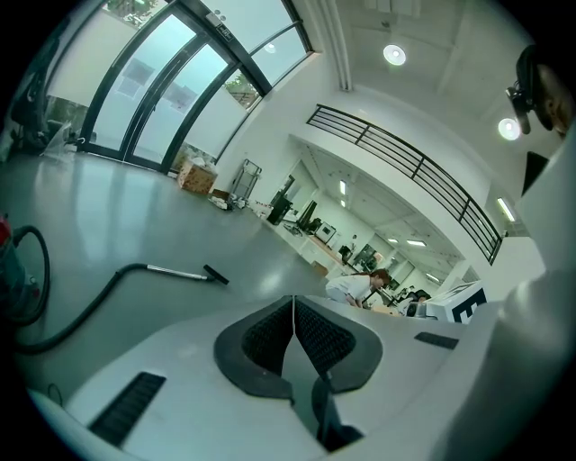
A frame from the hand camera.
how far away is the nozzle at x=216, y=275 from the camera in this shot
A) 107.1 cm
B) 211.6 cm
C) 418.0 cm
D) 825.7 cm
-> A) 107.1 cm
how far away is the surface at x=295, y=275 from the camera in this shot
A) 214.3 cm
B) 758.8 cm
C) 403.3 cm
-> A) 214.3 cm
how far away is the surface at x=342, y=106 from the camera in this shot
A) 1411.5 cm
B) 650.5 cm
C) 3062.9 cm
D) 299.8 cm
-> D) 299.8 cm
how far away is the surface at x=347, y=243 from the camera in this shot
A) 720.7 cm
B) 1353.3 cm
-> A) 720.7 cm
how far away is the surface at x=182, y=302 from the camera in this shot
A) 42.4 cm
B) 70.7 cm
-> B) 70.7 cm
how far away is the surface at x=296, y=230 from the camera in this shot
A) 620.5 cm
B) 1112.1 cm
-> A) 620.5 cm
